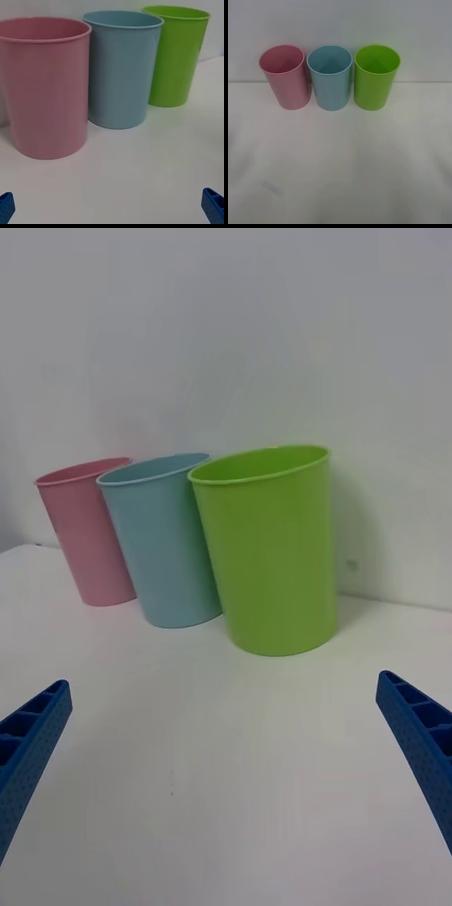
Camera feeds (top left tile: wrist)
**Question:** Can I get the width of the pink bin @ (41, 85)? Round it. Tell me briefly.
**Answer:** Around 0.15 meters, I'd say.

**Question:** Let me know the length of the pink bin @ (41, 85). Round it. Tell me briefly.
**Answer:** Probably 0.27 meters.

